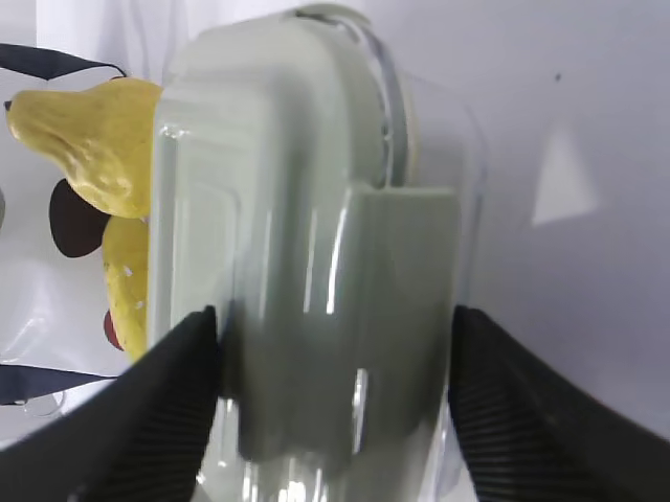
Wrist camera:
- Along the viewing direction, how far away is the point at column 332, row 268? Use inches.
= 3.5
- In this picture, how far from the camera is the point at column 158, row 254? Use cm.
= 15.0
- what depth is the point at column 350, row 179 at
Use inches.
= 3.3
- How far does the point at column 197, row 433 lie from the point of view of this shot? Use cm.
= 10.0
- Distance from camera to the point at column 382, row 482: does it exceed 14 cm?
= no
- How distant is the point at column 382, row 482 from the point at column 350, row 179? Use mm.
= 59
